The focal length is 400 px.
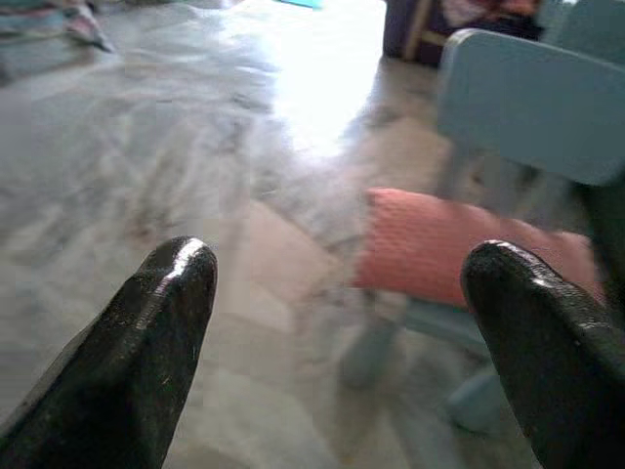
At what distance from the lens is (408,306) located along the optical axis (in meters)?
0.64

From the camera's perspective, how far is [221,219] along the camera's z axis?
3.546ft

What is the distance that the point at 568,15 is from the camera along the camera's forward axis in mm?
1013

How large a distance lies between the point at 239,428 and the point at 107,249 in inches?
20.39

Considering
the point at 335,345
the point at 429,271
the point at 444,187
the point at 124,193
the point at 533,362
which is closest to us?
the point at 533,362

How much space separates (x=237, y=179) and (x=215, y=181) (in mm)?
68

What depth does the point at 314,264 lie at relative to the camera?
1.04 metres

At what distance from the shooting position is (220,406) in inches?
31.28

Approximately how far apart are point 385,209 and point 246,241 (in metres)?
0.46

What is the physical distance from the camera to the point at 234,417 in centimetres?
78.9

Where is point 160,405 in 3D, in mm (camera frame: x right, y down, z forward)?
(-28, 30, 70)

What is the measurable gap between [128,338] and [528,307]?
0.239ft

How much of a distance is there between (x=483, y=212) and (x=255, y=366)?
21.97 inches

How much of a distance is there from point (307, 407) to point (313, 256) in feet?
1.26

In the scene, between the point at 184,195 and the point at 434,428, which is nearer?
the point at 434,428

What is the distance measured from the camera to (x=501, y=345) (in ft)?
0.29

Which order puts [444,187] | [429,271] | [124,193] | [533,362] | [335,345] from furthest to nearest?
1. [124,193]
2. [335,345]
3. [444,187]
4. [429,271]
5. [533,362]

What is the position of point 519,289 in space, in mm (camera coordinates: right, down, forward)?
(42, 11, 80)

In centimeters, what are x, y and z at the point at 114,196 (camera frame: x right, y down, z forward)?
(-54.5, -10.9, 106.1)

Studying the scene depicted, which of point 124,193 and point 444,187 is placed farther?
point 124,193

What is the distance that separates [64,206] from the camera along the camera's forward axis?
39.49 inches

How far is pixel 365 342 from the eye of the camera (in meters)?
0.79

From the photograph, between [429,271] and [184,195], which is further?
[184,195]
